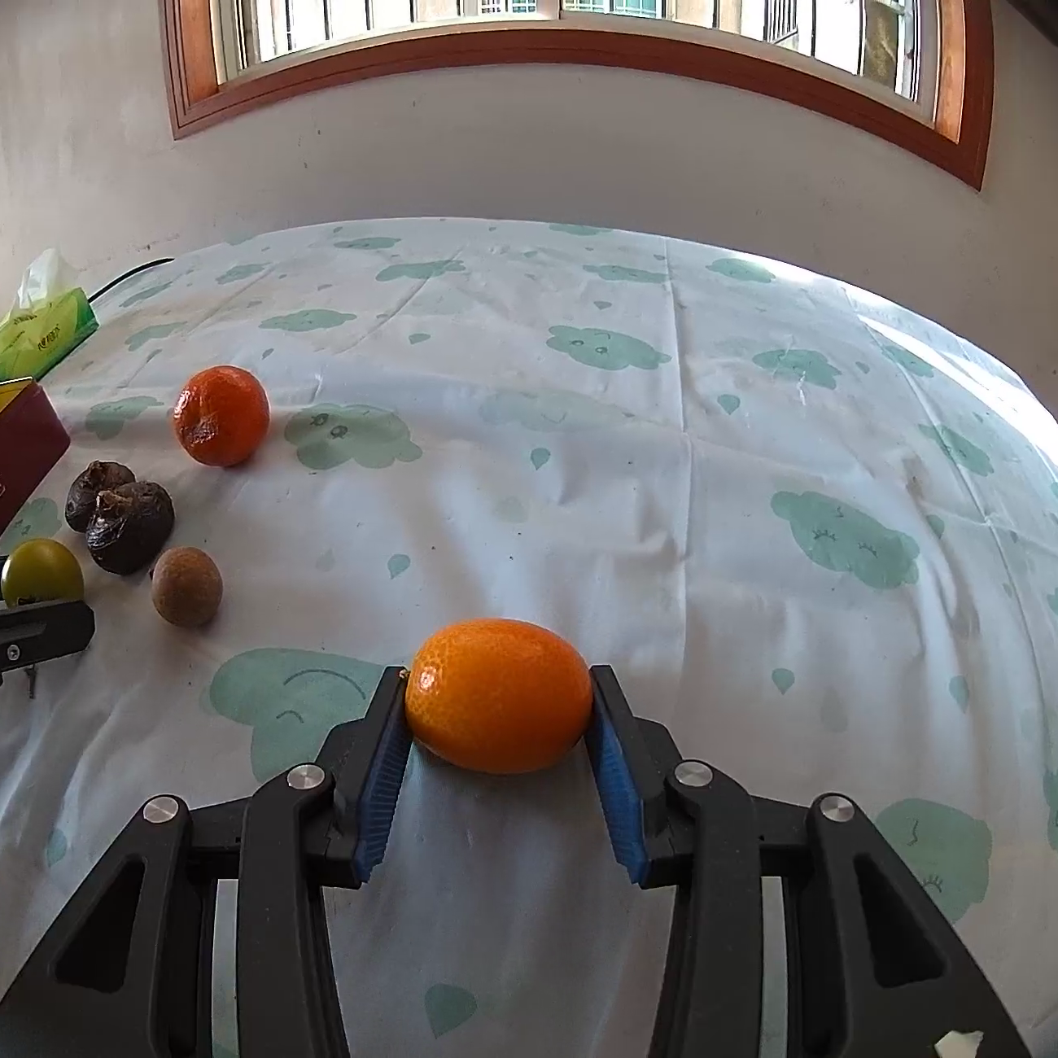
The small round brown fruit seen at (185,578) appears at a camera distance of thirteen centimetres.
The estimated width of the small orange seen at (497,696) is four centimetres.
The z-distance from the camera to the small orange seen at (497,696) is ten centimetres.
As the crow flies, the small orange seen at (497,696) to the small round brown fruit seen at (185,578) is ten centimetres.
